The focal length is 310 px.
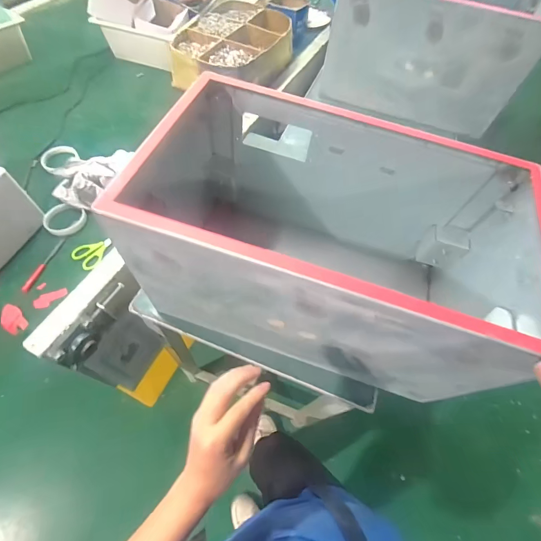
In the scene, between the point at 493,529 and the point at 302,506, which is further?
the point at 493,529

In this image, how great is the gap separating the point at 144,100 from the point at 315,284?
0.93 meters

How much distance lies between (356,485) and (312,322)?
4.029 ft

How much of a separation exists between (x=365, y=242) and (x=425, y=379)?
32.7 cm

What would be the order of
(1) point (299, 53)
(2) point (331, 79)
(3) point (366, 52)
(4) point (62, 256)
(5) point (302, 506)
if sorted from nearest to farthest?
(5) point (302, 506)
(4) point (62, 256)
(3) point (366, 52)
(2) point (331, 79)
(1) point (299, 53)

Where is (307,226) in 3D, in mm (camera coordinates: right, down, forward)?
(85, -103, 708)

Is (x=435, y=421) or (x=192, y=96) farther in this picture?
(x=435, y=421)

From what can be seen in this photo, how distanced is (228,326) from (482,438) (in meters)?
1.26

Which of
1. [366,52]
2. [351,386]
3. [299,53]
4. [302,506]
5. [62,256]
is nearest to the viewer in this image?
[302,506]

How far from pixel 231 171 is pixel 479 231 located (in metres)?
0.49

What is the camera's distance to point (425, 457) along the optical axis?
49.52 inches

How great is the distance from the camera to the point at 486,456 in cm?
120.9

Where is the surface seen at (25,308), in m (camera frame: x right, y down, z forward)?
(-0.469, 0.071, 0.607)

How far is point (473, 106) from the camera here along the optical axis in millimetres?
859

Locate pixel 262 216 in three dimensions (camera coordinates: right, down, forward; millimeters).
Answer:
(-18, -123, 694)

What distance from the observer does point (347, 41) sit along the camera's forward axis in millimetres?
834

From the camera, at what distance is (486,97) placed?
2.734 ft

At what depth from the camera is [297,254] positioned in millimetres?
743

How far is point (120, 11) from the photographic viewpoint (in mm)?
922

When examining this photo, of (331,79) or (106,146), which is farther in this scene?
(331,79)

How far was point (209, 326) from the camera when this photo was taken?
570 millimetres

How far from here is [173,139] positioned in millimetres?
571

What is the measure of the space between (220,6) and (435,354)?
4.120 ft
